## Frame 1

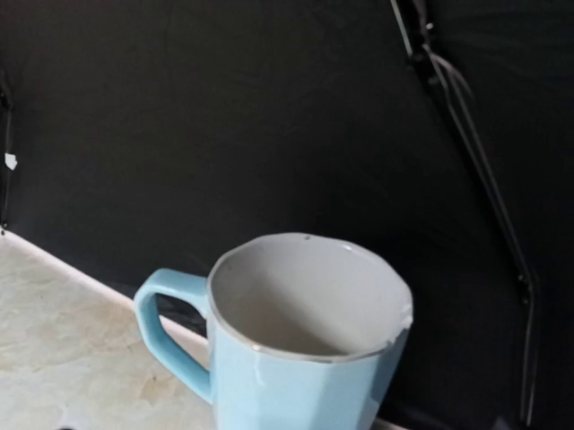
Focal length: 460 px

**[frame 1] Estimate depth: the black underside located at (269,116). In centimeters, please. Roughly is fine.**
22 cm

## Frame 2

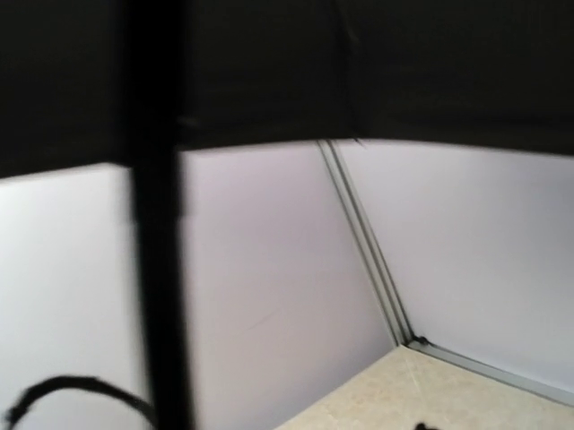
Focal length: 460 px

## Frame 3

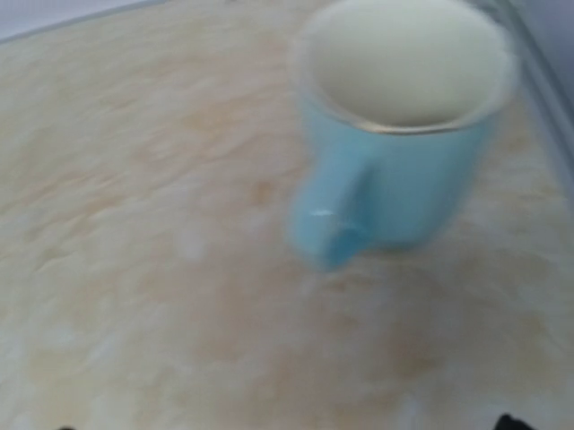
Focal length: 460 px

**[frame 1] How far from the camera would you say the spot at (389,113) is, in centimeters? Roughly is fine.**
19 cm

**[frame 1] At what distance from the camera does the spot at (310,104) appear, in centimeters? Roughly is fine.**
21 cm

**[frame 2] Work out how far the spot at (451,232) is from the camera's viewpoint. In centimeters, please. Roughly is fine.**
68 cm

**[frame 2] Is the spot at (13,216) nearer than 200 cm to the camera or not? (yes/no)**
yes

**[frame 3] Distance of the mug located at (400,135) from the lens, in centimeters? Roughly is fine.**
14 cm

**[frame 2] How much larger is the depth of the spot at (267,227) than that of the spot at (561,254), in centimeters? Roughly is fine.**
32 cm

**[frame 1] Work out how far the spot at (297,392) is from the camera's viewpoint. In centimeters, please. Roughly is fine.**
15 cm

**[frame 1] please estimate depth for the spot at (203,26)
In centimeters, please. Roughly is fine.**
22 cm

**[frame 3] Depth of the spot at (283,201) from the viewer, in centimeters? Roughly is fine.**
27 cm

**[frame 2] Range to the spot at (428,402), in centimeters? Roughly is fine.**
68 cm

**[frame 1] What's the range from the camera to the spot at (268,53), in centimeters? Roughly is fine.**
21 cm

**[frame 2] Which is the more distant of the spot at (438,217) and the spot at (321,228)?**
the spot at (321,228)

